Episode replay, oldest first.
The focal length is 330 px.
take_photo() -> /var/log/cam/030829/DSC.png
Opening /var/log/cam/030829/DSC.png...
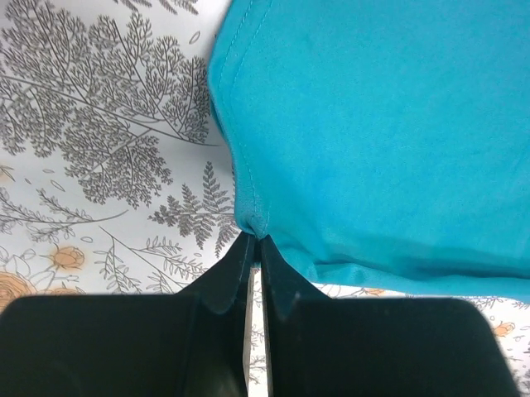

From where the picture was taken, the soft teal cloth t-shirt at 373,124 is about 0.192 m away.
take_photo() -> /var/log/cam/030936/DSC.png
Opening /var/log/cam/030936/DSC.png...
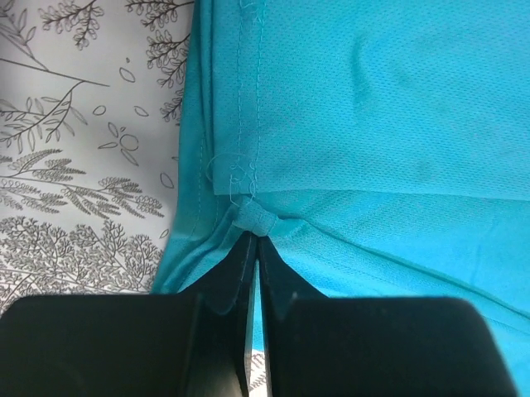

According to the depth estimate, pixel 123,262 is 0.182 m from the camera.
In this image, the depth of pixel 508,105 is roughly 0.129 m.
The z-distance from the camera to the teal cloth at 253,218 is 0.145 m.
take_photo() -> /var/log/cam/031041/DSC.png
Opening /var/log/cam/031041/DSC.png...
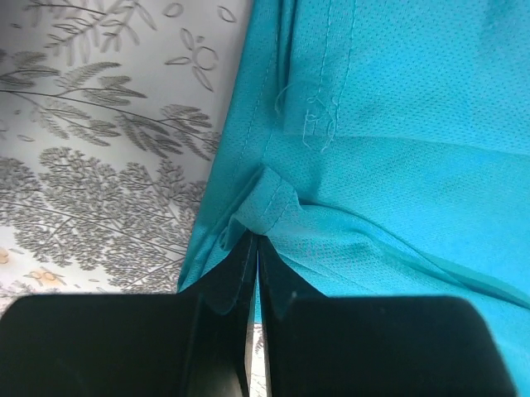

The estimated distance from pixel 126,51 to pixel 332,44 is 0.074 m.
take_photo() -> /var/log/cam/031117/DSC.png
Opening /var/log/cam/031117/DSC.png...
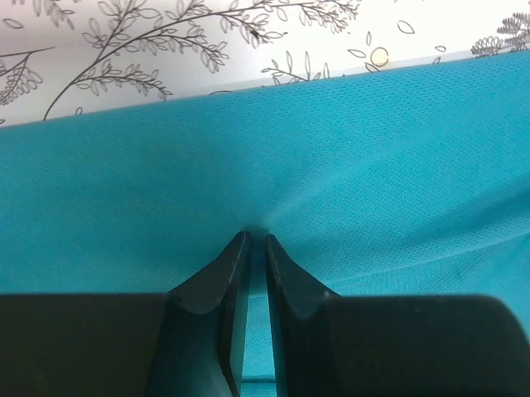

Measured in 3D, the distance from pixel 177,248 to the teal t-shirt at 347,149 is 0.087 m.
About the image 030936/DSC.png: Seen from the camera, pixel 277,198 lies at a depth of 0.143 m.
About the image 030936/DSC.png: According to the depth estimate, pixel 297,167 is 0.134 m from the camera.
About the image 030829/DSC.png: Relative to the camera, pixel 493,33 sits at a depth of 0.174 m.
